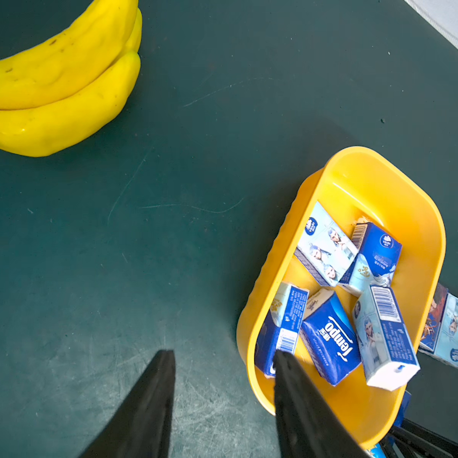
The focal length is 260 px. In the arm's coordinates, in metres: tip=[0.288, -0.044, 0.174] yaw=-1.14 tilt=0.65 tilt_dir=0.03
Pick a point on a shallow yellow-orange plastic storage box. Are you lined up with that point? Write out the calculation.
Shallow yellow-orange plastic storage box: at (360, 186)
Going straight down, the gripper lands at: (178, 299)
Error right in the picture ≈ 0.205 m
Error up in the picture ≈ 0.115 m
Picture right, in the arm's axes = (cos(yaw), sin(yaw)) = (cos(-1.14), sin(-1.14)) = (0.418, -0.909)
Picture up, in the arm's axes = (-sin(yaw), cos(yaw)) = (0.909, 0.418)
Move = error right × picture right + error up × picture up = 0.205 × (0.418, -0.909) + 0.115 × (0.909, 0.418) = (0.190, -0.138) m
Goal = tip + move = (0.288, -0.044) + (0.190, -0.138) = (0.478, -0.182) m
Length of the move = √(0.190² + (-0.138)²) = 0.235 m
Lined up (within 0.02 m)? 0.235 ≥ 0.02, so no
